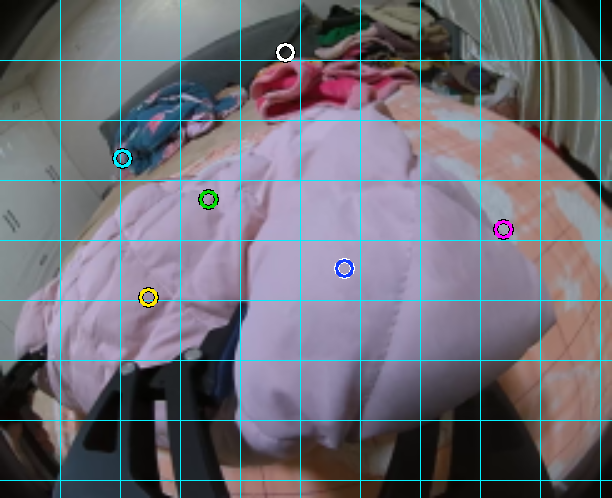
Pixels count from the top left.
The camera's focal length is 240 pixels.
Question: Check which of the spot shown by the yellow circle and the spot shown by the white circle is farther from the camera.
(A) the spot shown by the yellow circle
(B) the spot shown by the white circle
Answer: (B)

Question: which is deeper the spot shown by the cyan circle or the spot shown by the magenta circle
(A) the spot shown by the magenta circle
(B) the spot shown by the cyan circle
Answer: (B)

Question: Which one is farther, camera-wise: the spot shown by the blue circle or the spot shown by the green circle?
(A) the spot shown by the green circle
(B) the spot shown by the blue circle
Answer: (A)

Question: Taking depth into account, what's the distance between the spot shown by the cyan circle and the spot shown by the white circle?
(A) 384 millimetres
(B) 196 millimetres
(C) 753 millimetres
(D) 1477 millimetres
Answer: (D)

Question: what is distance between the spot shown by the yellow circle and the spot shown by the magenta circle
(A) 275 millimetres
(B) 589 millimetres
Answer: (A)

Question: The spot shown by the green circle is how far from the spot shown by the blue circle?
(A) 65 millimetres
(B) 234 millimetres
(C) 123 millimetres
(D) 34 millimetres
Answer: (C)

